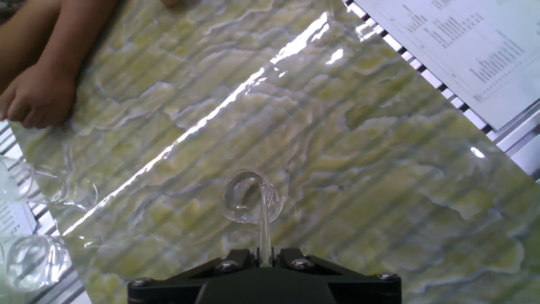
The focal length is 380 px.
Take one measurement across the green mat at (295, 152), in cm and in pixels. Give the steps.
True size ≈ 78.2 cm
Edge pixels: (23, 152), (502, 152)
Apparent size = 502 - 23 = 479 px
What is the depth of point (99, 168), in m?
0.652
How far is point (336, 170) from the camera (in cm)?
54.0
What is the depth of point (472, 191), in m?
0.485
